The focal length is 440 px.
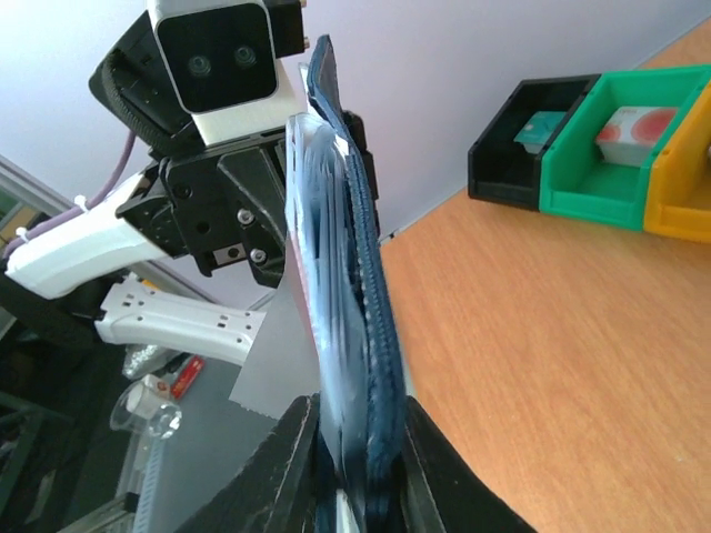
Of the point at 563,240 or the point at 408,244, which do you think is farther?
the point at 408,244

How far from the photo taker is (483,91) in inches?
26.60

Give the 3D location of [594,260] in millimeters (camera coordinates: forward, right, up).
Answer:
(484, 271, 3)

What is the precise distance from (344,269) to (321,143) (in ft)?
0.11

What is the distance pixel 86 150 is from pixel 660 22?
0.87m

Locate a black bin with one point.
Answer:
[504,157]

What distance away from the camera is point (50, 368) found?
12.855 feet

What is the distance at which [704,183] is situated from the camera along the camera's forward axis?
0.45 metres

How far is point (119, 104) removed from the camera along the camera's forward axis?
236 millimetres

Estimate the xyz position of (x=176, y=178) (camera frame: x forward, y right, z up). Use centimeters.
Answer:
(19.3, -7.8, 3.8)

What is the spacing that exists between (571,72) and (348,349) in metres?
0.76

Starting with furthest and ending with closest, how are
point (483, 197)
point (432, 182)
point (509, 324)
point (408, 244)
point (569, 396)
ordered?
point (432, 182), point (408, 244), point (483, 197), point (509, 324), point (569, 396)

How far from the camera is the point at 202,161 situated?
192 millimetres

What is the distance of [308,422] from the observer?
74mm

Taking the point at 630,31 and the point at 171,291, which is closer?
the point at 630,31

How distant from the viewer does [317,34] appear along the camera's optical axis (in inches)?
23.36

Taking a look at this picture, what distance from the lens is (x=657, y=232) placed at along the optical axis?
42.7cm

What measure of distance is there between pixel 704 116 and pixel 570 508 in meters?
0.39
